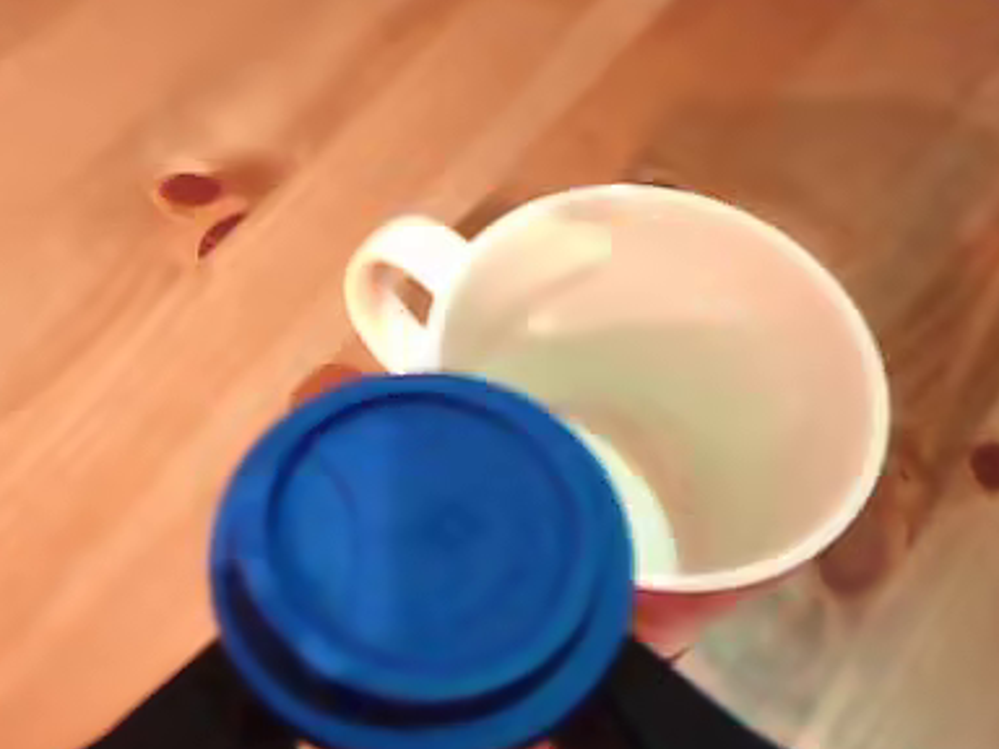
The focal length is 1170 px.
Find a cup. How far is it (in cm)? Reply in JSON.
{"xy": [664, 318], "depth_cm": 24.6}
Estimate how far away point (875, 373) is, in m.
0.210
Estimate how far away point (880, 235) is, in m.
0.327
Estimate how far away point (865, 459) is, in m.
0.202
